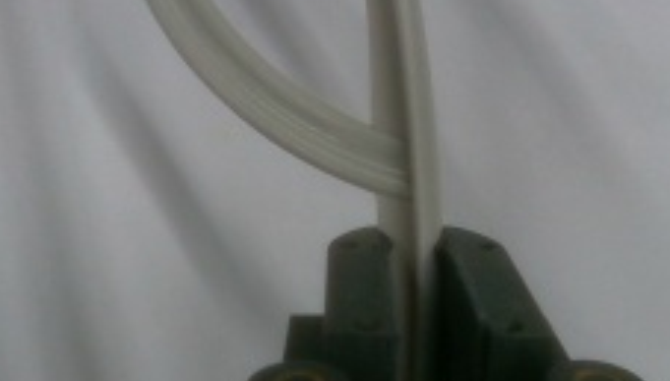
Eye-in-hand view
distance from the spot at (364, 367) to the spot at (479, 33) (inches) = 5
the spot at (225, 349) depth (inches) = 6
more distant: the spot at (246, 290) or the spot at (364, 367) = spot at (246, 290)
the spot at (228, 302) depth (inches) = 6
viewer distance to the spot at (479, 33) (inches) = 7
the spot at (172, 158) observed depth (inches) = 6
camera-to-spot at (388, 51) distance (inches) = 4
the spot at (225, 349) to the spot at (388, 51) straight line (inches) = 3
